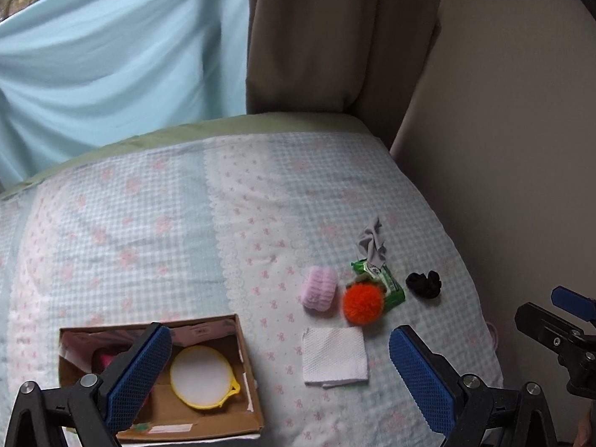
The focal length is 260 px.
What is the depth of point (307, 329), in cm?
44.6
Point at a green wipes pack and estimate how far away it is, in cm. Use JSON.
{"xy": [387, 283], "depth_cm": 46.8}
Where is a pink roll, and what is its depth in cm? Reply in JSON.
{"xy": [318, 288], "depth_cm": 44.4}
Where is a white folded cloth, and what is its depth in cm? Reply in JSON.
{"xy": [334, 357], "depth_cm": 42.0}
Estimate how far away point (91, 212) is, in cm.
52.9
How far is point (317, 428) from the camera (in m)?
0.359
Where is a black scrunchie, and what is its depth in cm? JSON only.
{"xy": [423, 284], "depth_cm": 46.8}
